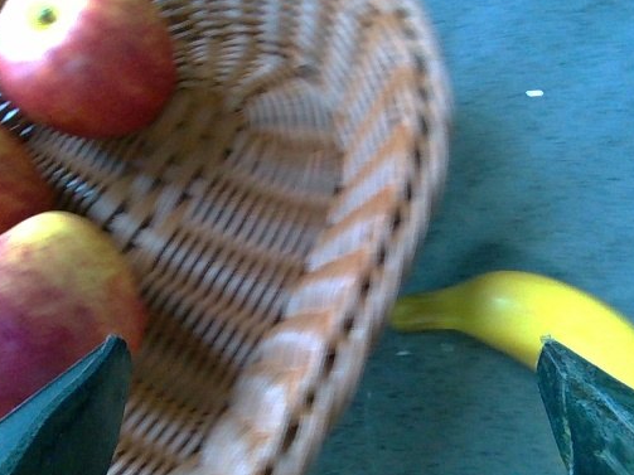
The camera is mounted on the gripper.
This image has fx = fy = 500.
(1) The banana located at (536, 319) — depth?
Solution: It's 20.4 centimeters away.
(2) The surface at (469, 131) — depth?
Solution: It's 26.8 centimeters away.
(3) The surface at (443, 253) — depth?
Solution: It's 24.4 centimeters away.
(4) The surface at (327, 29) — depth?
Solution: It's 24.2 centimeters away.
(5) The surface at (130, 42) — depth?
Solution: It's 19.4 centimeters away.
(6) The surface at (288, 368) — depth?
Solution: It's 17.1 centimeters away.
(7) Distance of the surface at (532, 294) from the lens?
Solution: Depth: 20.8 centimeters.
